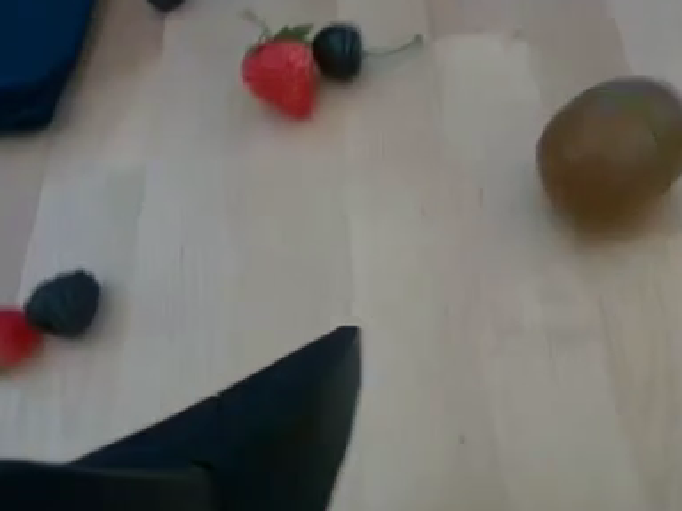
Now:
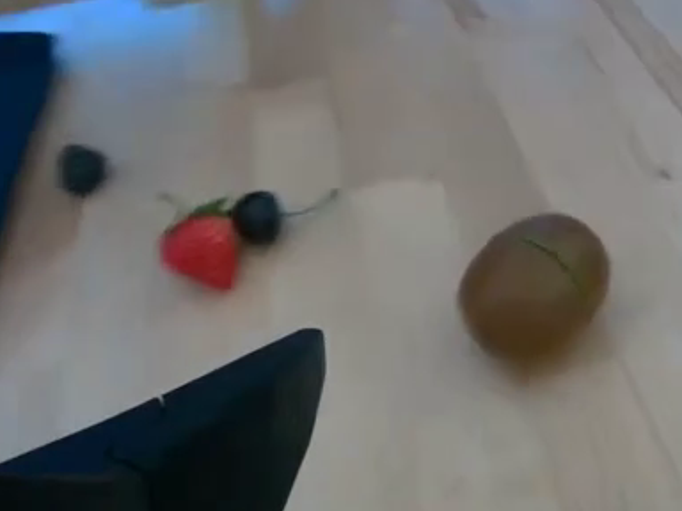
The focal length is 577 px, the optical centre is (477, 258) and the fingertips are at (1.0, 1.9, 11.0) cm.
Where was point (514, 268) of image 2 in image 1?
[599, 127]
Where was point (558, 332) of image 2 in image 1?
[632, 199]
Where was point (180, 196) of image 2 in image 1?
[264, 16]
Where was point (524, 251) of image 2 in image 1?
[614, 108]
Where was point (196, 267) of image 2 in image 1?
[275, 92]
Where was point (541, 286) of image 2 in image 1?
[626, 145]
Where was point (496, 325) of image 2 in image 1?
[574, 180]
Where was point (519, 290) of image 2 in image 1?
[603, 147]
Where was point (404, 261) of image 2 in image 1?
[482, 114]
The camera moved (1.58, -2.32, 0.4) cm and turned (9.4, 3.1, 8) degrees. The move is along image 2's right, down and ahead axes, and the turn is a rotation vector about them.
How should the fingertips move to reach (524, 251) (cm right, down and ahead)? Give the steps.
In image 1: (614, 108)
Lens distortion: small
Corrected for the turn = (614, 108) rotated by (-9.4, -3.1, -8) degrees = (563, 192)
Shift in y = 192 - 251 = -59 px
Pixels from centre = 192 - 258 = -66 px
Depth = (focal length * move down - pixels from centre * move ahead) / shift = (577 * (-2.32) - (-66) * 0.4) / (-59) = (-1338.64 - (-26.4)) / (-59) = -1312.24 / (-59) = 22.2 cm
Right of the camera = (x - centre x) * depth / focal length = (524 - 477) * 22.2 / 577 = 1.8 cm
Down from the camera = (y - centre y) * depth / focal length = (251 - 258) * 22.2 / 577 = -0.3 cm
From the fingertips = (right, down, depth) - fingertips = (1.8, -0.3, 22.2) - (1.0, 1.9, 11.0) = (0.8, -2.2, 11.2) cm
Would the fingertips close on that exact spot? no
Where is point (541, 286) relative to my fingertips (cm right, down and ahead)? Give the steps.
In image 1: (626, 145)
Lens distortion: small
Corrected for the turn = (626, 145) rotated by (-9.4, -3.1, -8) degrees = (580, 225)
Shift in y = 225 - 286 = -61 px
Pixels from centre = 225 - 258 = -33 px
Depth = (focal length * move down - pixels from centre * move ahead) / shift = (577 * (-2.32) - (-33) * 0.4) / (-61) = (-1338.64 - (-13.2)) / (-61) = -1325.44 / (-61) = 21.7 cm
Right of the camera = (x - centre x) * depth / focal length = (541 - 477) * 21.7 / 577 = 2.4 cm
Down from the camera = (y - centre y) * depth / focal length = (286 - 258) * 21.7 / 577 = 1.1 cm
From the fingertips = (right, down, depth) - fingertips = (2.4, 1.1, 21.7) - (1.0, 1.9, 11.0) = (1.4, -0.8, 10.7) cm
Would the fingertips close on that exact spot? no
